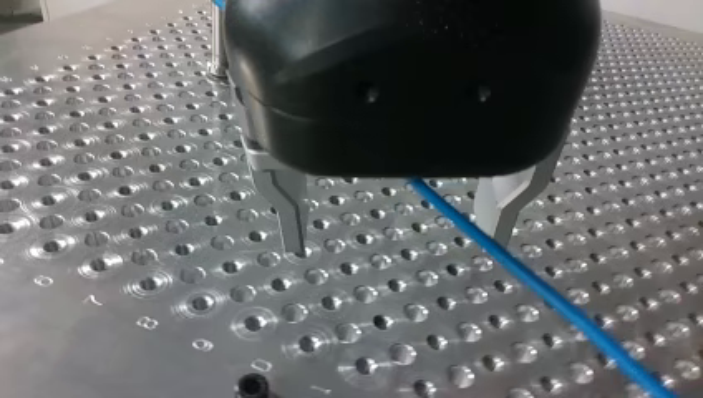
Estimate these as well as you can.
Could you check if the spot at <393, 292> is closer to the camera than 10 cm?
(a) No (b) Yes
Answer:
(a) No
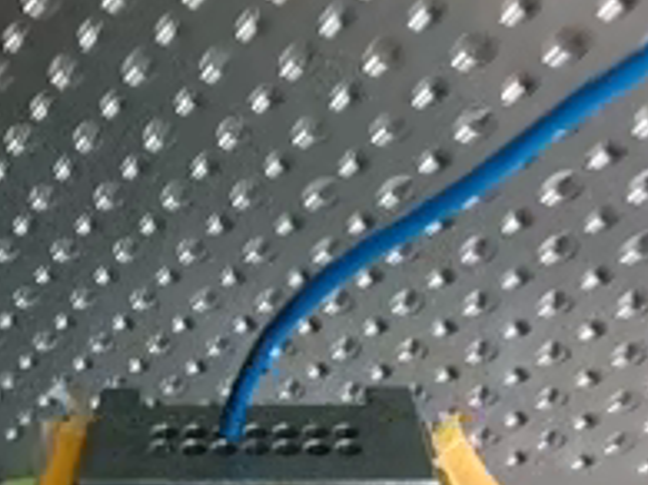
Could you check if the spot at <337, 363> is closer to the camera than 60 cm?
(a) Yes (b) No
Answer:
(a) Yes
